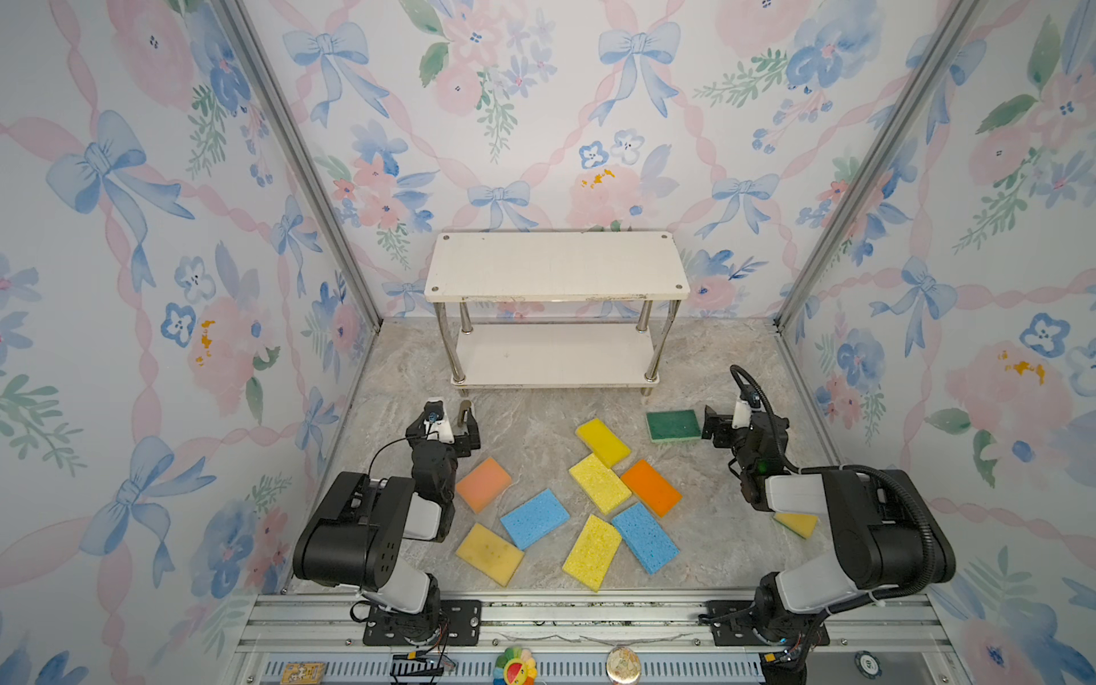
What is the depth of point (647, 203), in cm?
99.8
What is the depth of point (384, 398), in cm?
106.4
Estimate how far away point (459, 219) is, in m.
1.02
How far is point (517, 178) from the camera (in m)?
0.95
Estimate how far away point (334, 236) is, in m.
1.01
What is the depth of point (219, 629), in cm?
69.5
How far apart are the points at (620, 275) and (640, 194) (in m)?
0.27
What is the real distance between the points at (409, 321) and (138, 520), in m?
0.78
